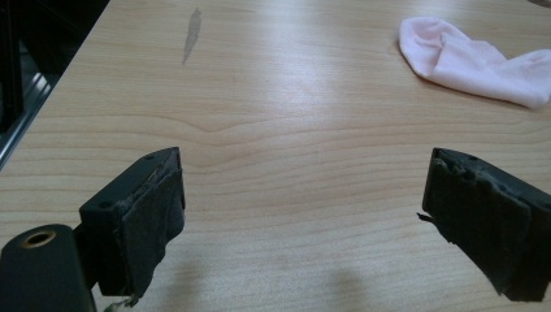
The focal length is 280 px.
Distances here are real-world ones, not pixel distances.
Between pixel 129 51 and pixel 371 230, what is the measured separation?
0.193 m

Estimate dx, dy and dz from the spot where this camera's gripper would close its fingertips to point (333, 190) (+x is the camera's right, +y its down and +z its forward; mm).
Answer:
(19, 10, 28)

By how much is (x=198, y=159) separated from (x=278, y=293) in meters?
0.074

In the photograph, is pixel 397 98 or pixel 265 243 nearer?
pixel 265 243

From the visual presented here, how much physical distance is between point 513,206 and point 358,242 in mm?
69

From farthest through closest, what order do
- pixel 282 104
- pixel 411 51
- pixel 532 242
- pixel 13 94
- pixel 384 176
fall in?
pixel 13 94
pixel 411 51
pixel 282 104
pixel 384 176
pixel 532 242

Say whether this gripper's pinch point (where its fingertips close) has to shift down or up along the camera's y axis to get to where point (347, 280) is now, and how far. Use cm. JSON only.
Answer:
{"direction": "down", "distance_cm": 4.3}

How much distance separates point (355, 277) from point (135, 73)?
173 millimetres

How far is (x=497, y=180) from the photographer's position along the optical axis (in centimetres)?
7.1

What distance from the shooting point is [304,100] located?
0.185 m

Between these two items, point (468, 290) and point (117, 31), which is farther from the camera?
point (117, 31)

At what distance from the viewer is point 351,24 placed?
0.896ft

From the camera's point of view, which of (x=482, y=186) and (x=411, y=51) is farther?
(x=411, y=51)

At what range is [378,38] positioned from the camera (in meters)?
0.259

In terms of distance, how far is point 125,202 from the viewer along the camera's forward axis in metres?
0.063

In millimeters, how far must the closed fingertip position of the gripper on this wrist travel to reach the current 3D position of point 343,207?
36

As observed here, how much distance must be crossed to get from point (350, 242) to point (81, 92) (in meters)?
0.169

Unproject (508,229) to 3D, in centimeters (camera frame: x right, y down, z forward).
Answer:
(5.5, 1.7, 6.5)

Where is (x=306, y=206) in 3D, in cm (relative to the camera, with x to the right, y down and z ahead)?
(1.4, 2.3, 13.3)

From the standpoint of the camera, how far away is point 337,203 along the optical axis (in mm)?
136

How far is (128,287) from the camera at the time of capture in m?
0.065

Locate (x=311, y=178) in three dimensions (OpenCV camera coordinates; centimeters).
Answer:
(1.8, 1.1, 14.4)

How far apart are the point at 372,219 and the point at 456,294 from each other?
4.3cm

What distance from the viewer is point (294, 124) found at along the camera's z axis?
16.9 centimetres

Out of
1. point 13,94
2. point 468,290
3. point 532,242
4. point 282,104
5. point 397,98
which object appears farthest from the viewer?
point 13,94

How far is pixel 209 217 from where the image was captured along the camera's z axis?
12.3 cm

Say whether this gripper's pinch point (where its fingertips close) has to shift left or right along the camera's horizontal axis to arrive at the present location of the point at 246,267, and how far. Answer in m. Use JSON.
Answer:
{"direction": "left", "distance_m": 0.021}
